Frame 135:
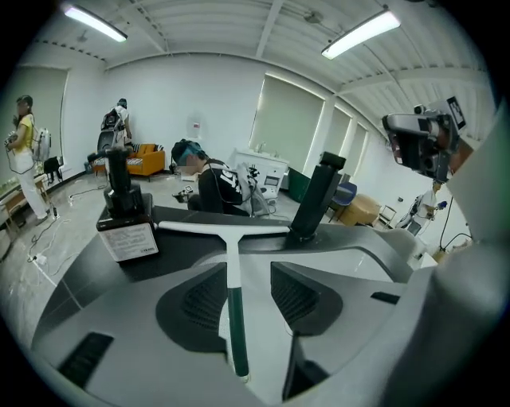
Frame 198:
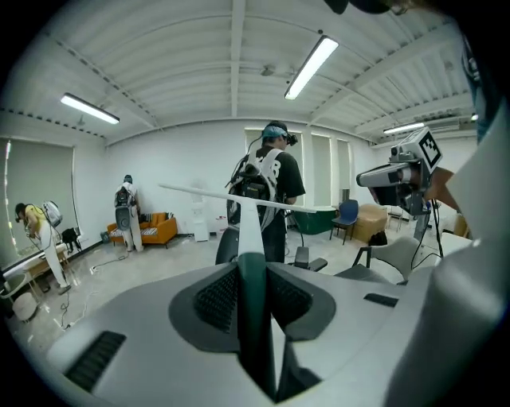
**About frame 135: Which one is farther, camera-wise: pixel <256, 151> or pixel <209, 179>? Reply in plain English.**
Pixel <256, 151> is the farther one.

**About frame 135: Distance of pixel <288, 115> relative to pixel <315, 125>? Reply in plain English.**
They're about 3 feet apart.

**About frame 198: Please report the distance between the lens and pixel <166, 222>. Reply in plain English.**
I'd estimate 8 feet.

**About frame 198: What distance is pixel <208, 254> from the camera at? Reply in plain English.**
Depth: 7 feet.

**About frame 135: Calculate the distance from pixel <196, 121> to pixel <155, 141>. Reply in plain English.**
It comes to 4 feet.

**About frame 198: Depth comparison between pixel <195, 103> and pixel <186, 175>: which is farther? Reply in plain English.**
It would be pixel <186, 175>.

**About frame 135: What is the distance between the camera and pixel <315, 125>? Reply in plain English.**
It's roughly 9 feet from the lens.

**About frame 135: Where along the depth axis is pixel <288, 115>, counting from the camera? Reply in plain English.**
The depth is 8 feet.

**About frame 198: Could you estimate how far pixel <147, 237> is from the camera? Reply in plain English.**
About 7 feet from the camera.

